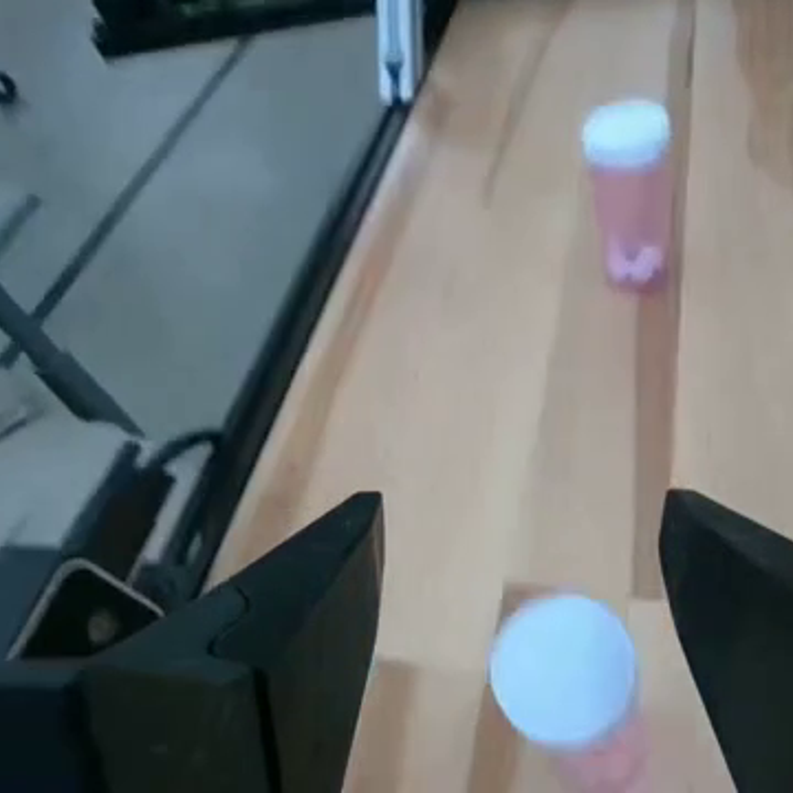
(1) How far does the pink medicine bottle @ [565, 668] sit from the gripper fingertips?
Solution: Roughly 4 centimeters.
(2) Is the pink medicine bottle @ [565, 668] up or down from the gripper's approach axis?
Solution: Down.
